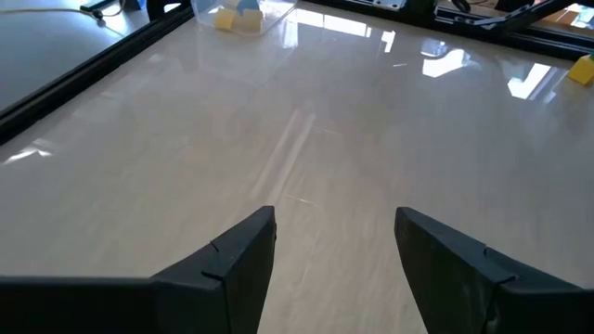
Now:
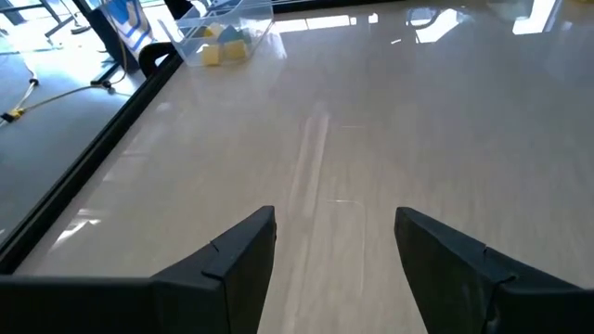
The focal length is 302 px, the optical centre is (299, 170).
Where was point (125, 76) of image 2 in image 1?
[121, 12]
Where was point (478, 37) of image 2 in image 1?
[478, 85]
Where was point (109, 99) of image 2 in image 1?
[97, 31]
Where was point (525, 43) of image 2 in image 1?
[514, 102]
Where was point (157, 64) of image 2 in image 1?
[165, 10]
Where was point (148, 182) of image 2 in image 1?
[121, 129]
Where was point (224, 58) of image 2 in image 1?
[237, 26]
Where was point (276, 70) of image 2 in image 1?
[284, 56]
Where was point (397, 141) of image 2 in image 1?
[380, 160]
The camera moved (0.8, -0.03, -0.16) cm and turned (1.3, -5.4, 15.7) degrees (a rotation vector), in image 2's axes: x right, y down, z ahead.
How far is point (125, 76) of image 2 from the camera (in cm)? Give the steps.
In image 1: (121, 12)
Lens distortion: small
Without the rotation = (121, 12) rotated by (-1.3, 5.4, -15.7) degrees = (126, 75)
Disparity in x = 126 - 125 = 1 px, too small to triangulate
Depth ~ 247.8 cm
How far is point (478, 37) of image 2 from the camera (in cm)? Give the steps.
In image 1: (478, 85)
Lens distortion: small
Without the rotation = (478, 85) rotated by (-1.3, 5.4, -15.7) degrees = (486, 36)
Disparity in x = 486 - 478 = 8 px, too small to triangulate
Depth ~ 41.3 cm
